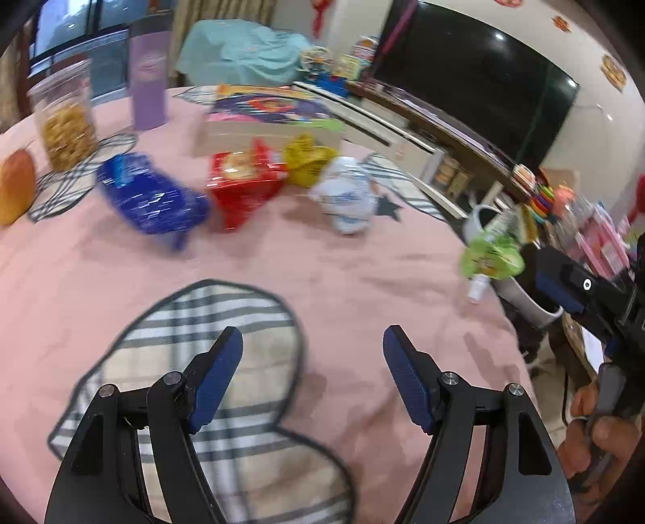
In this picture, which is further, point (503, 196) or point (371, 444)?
point (503, 196)

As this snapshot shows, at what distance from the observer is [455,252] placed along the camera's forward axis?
24.3 centimetres

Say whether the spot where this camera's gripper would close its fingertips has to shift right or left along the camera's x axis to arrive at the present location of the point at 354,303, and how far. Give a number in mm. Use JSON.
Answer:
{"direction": "right", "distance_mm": 32}

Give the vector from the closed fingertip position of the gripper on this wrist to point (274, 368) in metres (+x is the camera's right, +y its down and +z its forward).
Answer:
(-0.021, 0.024, 0.003)

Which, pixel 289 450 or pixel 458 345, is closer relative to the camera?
pixel 289 450

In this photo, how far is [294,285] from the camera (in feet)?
0.57

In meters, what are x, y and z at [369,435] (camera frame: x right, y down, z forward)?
(0.034, 0.100, 0.118)

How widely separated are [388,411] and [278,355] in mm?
78

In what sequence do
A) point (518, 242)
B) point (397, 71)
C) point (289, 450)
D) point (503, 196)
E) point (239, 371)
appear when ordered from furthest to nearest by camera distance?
point (397, 71) → point (503, 196) → point (518, 242) → point (239, 371) → point (289, 450)

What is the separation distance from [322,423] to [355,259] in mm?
130

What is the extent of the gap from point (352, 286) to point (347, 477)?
13.4cm

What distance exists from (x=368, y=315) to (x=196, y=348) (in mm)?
117

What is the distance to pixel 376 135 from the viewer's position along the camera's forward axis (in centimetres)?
123.7

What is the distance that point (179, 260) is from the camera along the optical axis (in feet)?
0.53

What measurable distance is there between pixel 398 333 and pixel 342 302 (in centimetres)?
7.5

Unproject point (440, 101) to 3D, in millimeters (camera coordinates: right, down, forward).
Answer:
(725, -914, 1023)

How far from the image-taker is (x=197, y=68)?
4.259 ft

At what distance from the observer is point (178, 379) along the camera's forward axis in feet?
0.23

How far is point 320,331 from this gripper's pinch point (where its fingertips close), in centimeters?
2.7

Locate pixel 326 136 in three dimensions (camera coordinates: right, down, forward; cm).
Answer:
(1.9, -16.1, 28.0)

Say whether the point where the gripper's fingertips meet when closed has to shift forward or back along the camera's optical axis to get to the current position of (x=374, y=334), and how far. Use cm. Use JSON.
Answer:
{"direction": "forward", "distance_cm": 3.3}

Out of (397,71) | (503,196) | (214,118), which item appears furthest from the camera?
(397,71)

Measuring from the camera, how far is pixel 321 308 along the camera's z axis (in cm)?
16.7

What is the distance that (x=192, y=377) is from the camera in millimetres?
72

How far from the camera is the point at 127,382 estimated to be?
0.10 meters

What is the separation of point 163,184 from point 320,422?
18.3 cm

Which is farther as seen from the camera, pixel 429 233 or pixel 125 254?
pixel 429 233
